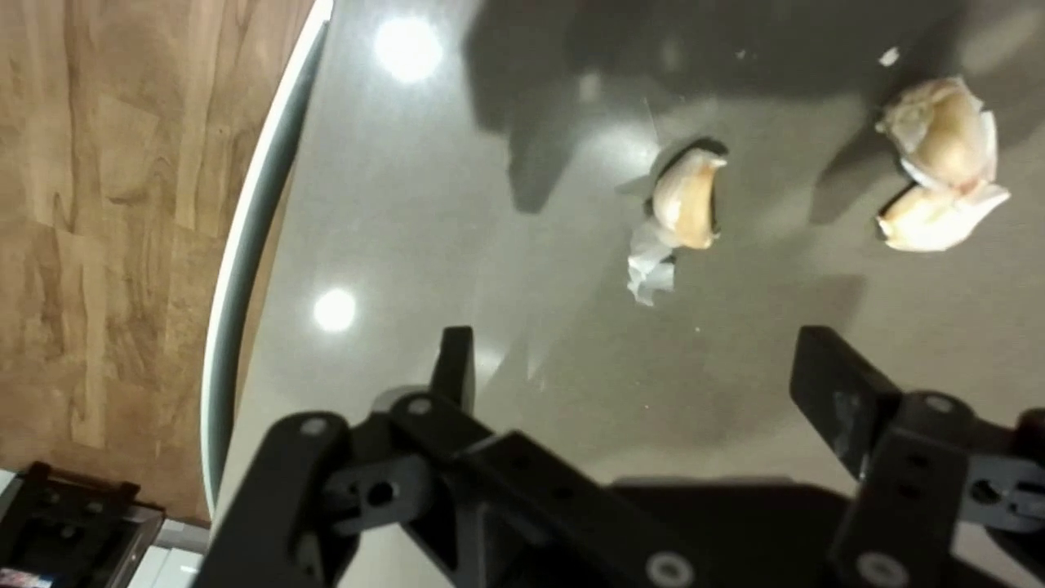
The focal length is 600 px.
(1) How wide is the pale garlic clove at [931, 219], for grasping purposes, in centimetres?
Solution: 1.8 centimetres
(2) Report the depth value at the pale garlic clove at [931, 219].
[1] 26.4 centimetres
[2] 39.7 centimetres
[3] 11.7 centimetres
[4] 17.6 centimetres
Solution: 4
